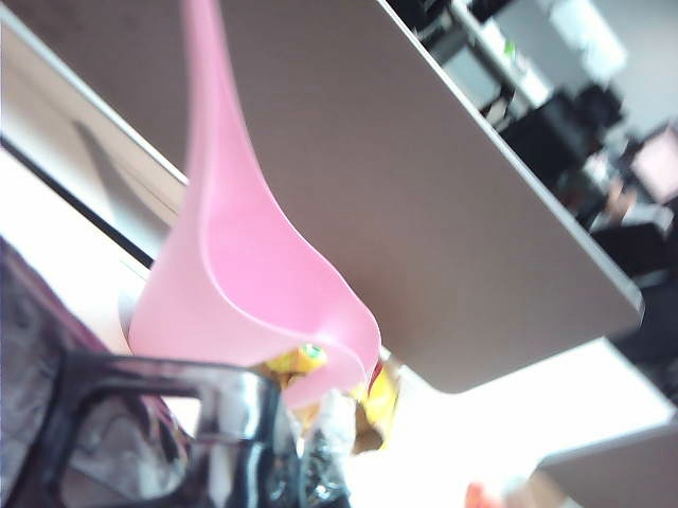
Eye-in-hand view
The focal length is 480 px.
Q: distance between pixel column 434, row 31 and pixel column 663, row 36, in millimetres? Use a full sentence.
The estimated distance from pixel column 663, row 36 to pixel column 434, row 31 is 1578 mm.
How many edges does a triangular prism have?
Nine edges
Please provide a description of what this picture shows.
The picture is a tilted, brightly lit close view of a curved pink plastic object beside a flat grey-brown panel, with a yellow wrapper-like item behind it, a shiny dark frame at the lower left and a blurred room in the background.
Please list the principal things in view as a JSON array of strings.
["curved pink plastic object", "flat grey-brown panel", "yellow wrapper-like item", "shiny dark frame", "white surface"]
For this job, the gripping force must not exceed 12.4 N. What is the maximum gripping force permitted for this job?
The maximum permitted gripping force is 12.4 N.
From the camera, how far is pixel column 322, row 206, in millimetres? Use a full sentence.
Pixel column 322, row 206 is at a depth of 591 mm.
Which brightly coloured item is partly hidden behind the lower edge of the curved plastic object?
A yellow, wrapper-like item
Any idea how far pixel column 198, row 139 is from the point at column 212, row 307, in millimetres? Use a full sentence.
A straight line from pixel column 198, row 139 to the point at column 212, row 307 would be 127 mm long.
